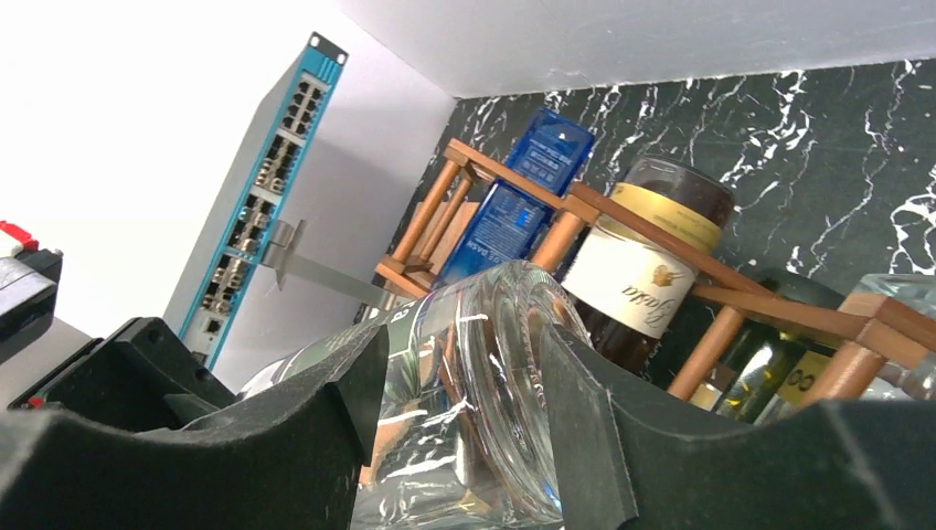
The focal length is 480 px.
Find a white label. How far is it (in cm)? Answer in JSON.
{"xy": [628, 278], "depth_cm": 29.8}
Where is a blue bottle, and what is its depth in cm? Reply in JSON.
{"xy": [548, 157], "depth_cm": 42.2}
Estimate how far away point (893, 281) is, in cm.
21.9
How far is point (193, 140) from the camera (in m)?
0.739
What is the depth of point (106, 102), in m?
0.672
